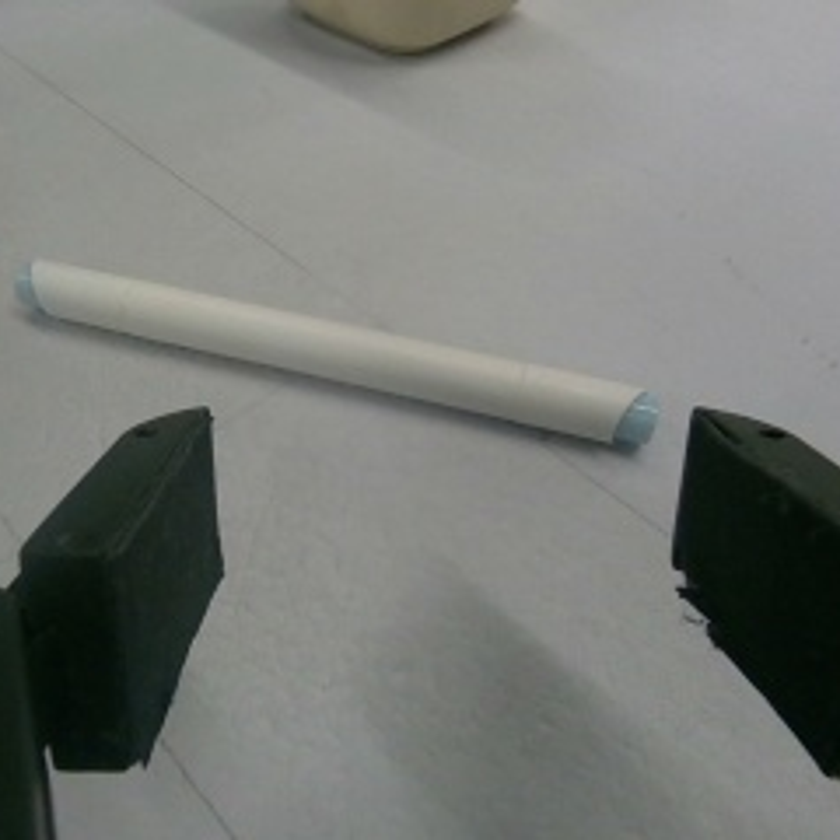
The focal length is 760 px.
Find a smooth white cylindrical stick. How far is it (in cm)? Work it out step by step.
Location: (533, 393)
Endpoints: (19, 279), (657, 423)
Apparent span = sqrt((657 - 19)^2 + (423 - 279)^2) = 654 px
Real span ≈ 14.6 cm
Distance = focal length * real span / apparent span = 760 * 14.6 / 654 = 17.0 cm
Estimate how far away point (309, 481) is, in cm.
15.5
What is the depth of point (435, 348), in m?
0.165
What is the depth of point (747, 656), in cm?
8.7
